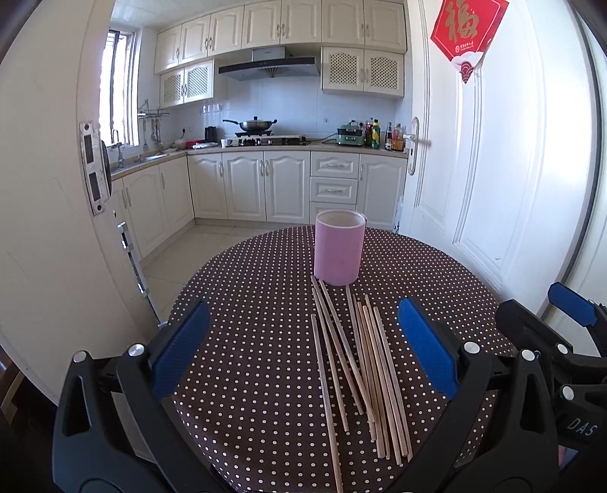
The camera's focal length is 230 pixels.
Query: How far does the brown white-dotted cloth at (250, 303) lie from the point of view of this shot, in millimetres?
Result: Approximately 329 millimetres.
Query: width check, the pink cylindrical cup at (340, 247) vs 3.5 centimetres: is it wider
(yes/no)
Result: Yes.
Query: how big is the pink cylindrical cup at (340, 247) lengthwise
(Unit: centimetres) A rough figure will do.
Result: Approximately 13 centimetres.
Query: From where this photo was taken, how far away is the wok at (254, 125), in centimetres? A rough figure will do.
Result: Approximately 191 centimetres.
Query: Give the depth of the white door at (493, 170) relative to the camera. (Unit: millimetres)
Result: Approximately 399 millimetres.
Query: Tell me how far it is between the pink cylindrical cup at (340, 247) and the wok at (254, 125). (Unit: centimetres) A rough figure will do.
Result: Approximately 192 centimetres.
